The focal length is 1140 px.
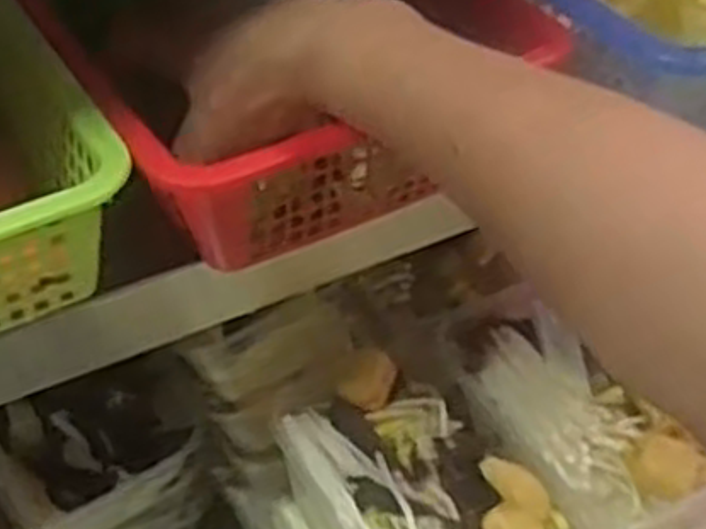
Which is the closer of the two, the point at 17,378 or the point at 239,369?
the point at 239,369

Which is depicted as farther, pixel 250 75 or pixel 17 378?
pixel 17 378

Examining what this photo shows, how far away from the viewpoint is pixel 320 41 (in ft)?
1.352

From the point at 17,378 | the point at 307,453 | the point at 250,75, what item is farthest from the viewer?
the point at 17,378

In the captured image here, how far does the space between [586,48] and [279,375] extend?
29.0cm

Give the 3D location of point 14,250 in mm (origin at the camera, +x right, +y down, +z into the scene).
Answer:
(-128, -5, 425)

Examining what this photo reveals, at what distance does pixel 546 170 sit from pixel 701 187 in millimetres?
45

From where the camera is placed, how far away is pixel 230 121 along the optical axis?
0.444 metres

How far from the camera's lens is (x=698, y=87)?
453mm

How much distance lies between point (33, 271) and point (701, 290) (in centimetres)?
24.8

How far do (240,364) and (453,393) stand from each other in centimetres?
12.2

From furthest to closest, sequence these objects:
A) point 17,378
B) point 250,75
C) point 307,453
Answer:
point 17,378 → point 307,453 → point 250,75

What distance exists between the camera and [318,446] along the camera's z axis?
2.026 ft

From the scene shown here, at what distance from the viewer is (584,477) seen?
0.612 m

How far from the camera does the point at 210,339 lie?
2.089 ft

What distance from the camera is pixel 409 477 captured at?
0.606 metres

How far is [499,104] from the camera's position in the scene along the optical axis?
36.5cm

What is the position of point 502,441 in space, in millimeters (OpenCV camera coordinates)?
(80, 95, 629)

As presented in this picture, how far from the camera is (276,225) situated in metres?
0.466

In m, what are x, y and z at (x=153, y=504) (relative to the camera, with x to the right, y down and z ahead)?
(-0.120, 0.143, 0.689)

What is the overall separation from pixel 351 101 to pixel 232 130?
0.200ft

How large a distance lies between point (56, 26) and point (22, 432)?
0.253m
